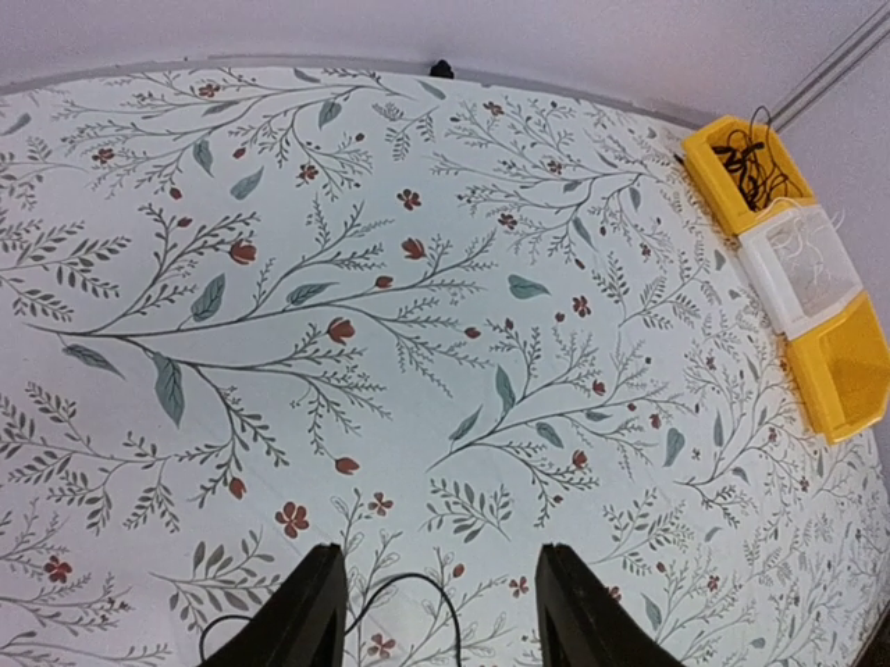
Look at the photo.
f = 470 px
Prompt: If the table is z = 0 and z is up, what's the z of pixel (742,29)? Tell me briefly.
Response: Relative to the table, the height of pixel (742,29) is 15.0 cm.

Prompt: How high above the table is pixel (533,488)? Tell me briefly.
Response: Measured up from the table, pixel (533,488) is at 0.0 cm.

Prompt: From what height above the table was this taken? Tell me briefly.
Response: The camera is 24.3 cm above the table.

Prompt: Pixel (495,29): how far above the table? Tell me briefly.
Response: Pixel (495,29) is 3.8 cm above the table.

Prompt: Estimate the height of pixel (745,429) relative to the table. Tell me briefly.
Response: Measured up from the table, pixel (745,429) is at 0.0 cm.

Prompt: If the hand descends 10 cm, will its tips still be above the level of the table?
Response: yes

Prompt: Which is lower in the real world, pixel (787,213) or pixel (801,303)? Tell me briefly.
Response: Of pixel (787,213) and pixel (801,303), pixel (801,303) is lower.

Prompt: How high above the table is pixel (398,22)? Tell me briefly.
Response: Relative to the table, the height of pixel (398,22) is 2.8 cm.

